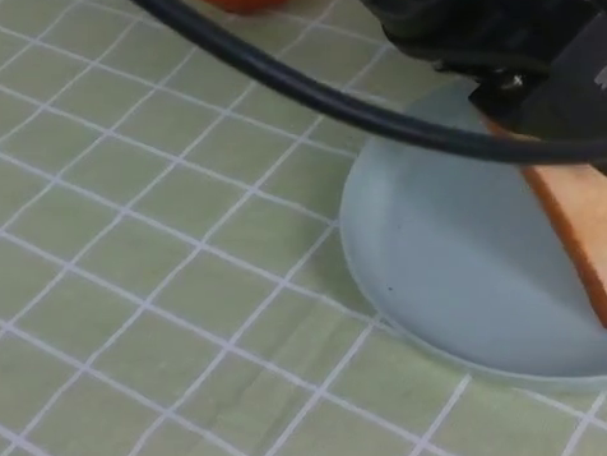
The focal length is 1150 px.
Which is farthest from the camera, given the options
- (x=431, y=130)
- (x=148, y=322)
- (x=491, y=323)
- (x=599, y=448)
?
(x=148, y=322)

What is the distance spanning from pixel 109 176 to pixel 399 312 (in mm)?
184

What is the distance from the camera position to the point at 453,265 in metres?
0.49

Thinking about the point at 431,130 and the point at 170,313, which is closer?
the point at 431,130

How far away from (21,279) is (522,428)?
244 millimetres

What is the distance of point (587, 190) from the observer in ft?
1.38

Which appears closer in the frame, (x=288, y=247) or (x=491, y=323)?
(x=491, y=323)

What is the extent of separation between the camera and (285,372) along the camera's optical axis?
18.62 inches

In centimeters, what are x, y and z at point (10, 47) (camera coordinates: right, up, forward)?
(-17.1, 10.5, 67.8)

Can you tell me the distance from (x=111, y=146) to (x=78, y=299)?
0.10 metres

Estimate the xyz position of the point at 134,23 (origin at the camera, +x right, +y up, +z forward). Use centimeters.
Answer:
(-9.8, 11.9, 67.0)

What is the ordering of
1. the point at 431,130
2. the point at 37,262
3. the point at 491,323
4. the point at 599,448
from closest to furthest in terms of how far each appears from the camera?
the point at 431,130, the point at 599,448, the point at 491,323, the point at 37,262

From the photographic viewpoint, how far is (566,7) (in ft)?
1.16

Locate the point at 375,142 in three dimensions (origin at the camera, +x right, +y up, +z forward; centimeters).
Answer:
(3.3, 3.9, 53.1)

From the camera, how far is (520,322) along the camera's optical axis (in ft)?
1.52

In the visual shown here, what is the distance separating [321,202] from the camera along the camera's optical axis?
538mm

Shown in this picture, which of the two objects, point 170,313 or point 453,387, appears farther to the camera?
point 170,313

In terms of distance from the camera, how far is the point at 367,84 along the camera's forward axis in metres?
0.59

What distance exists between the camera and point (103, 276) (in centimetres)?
53.1

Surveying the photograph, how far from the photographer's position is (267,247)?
0.52m

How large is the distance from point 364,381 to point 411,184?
107 millimetres

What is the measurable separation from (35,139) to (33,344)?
0.467 ft

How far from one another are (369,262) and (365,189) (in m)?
0.04
